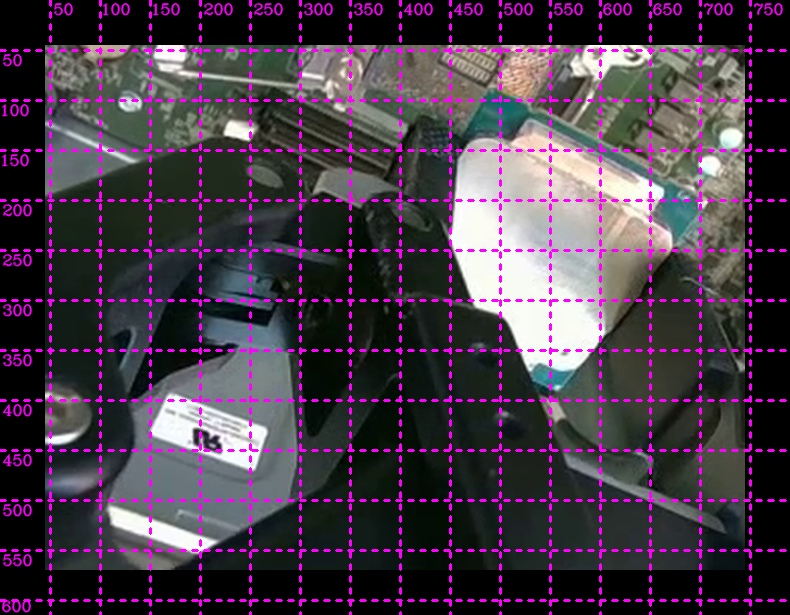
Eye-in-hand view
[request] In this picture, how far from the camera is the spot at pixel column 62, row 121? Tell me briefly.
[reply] The camera is 0.303 meters from the spot at pixel column 62, row 121.
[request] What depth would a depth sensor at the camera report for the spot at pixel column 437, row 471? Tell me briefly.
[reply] Close to 0.075 meters.
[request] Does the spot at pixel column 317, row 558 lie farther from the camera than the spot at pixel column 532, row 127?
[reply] no
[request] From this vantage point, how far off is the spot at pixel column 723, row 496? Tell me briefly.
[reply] 0.098 meters.
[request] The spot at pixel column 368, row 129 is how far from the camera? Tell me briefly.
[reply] 0.291 meters, roughly.
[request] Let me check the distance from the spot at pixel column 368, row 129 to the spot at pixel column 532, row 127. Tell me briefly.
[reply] Straight line: 0.166 meters.
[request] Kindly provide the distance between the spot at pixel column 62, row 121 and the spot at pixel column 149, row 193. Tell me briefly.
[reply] The distance is about 0.236 meters.
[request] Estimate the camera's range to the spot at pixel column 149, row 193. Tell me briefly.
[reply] Roughly 0.093 meters.
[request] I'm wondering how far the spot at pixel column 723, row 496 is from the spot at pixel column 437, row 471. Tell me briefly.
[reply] Around 0.044 meters, point to point.
